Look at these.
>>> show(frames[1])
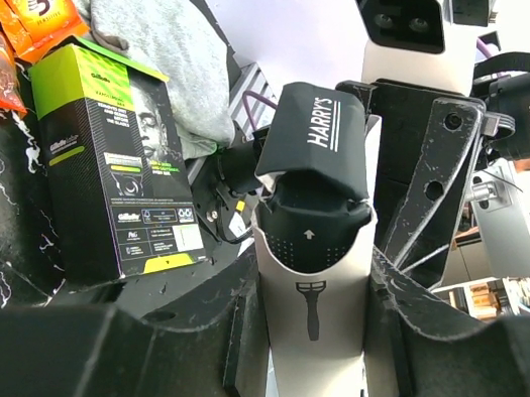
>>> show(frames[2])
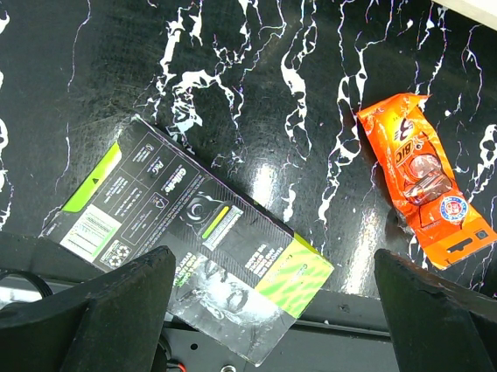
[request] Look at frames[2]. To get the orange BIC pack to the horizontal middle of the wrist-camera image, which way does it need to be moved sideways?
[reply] left
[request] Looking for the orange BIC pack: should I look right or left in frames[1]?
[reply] left
